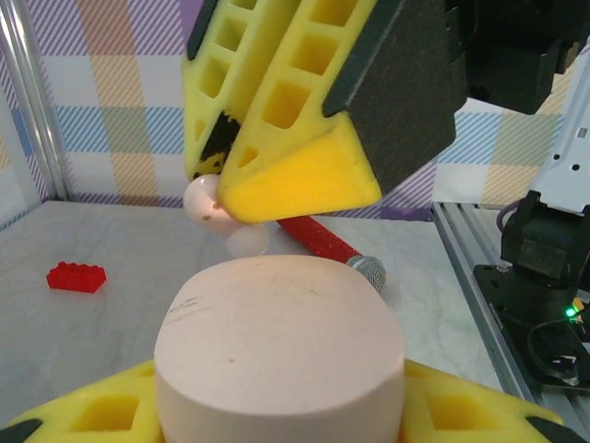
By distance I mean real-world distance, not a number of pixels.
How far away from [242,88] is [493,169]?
0.707 meters

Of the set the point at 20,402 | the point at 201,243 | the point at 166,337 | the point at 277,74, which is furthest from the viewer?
the point at 201,243

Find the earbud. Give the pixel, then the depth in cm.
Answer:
[206, 200], 10.0 cm

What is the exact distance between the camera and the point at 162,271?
540mm

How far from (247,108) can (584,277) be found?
1.324ft

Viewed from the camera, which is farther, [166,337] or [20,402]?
[20,402]

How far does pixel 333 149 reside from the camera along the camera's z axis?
8.6cm

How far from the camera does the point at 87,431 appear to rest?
0.061 meters

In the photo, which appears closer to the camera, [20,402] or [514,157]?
[20,402]

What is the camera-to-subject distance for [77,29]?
667 millimetres

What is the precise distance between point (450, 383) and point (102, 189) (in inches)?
33.61

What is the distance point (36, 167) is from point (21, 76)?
166 mm

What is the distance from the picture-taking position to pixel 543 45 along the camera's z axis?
0.101m

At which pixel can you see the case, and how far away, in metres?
[279, 357], 0.056 metres

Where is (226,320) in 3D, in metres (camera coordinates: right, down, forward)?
(-0.012, 0.017, 0.067)

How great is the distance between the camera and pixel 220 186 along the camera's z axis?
3.83 inches

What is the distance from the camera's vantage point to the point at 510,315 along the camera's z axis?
1.469 feet

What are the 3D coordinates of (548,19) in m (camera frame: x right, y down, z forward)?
(0.059, -0.047, 0.096)

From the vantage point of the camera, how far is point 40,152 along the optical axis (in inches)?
29.32
